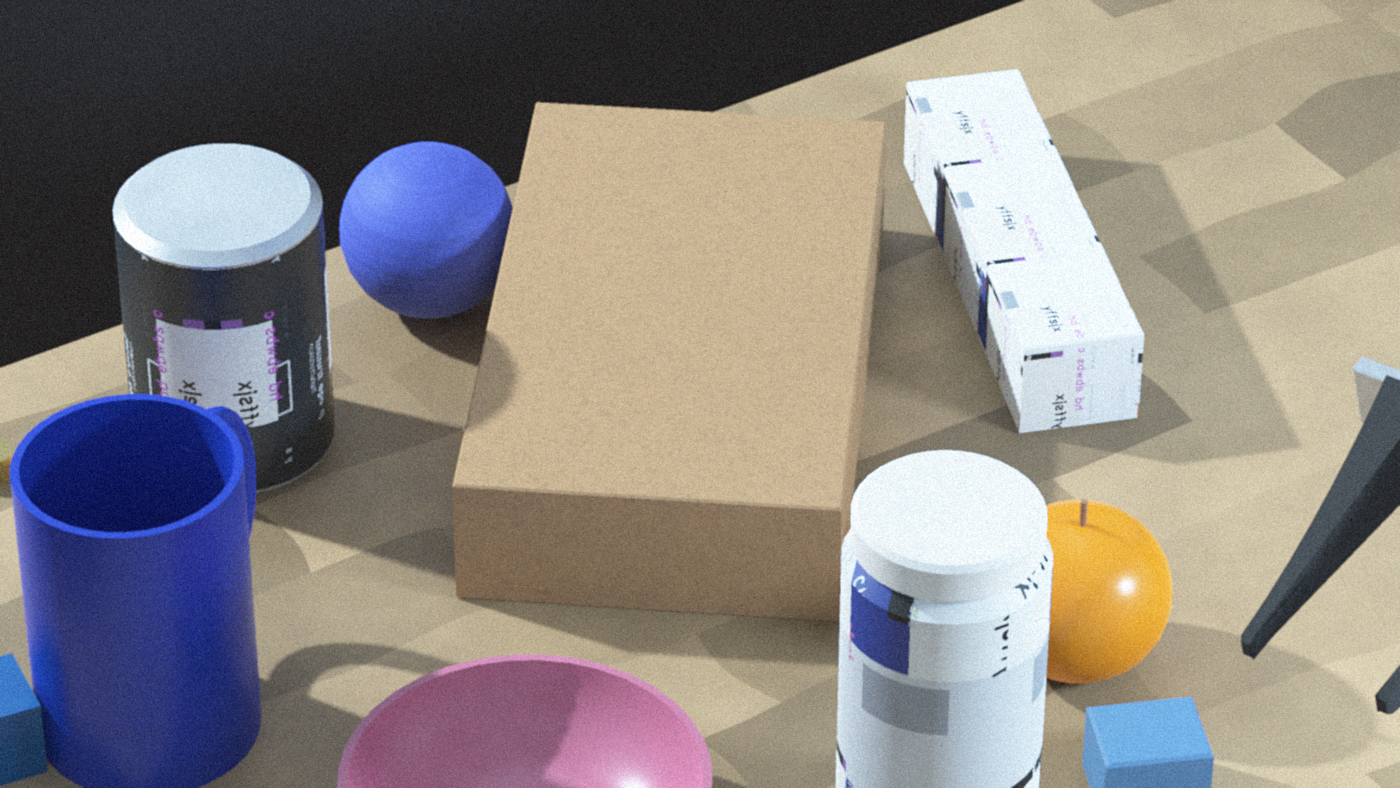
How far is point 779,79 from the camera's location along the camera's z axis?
2415mm

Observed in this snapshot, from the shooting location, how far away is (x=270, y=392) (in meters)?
1.74

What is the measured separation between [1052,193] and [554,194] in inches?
7.47

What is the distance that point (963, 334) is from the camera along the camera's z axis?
1.84 metres

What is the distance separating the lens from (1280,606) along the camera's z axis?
1347mm

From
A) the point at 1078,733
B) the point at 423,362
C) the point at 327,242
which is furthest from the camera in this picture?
the point at 327,242

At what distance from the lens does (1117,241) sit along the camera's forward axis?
6.210ft

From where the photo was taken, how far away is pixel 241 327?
171.5 centimetres

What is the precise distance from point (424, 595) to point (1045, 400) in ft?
0.80

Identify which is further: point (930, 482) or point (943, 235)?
point (943, 235)

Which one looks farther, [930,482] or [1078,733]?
[1078,733]

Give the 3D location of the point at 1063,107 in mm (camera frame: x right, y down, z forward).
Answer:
(147, -116, 1966)

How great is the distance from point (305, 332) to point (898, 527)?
0.986ft

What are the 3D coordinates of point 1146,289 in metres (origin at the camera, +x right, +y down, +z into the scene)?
(0.171, -0.040, 1.868)

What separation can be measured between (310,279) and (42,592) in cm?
18.4

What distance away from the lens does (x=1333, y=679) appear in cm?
168.7

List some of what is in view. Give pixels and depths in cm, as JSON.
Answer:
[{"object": "block", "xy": [1147, 746], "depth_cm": 161.7}, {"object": "box", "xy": [675, 364], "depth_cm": 174.4}]

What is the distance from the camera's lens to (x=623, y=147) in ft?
6.08
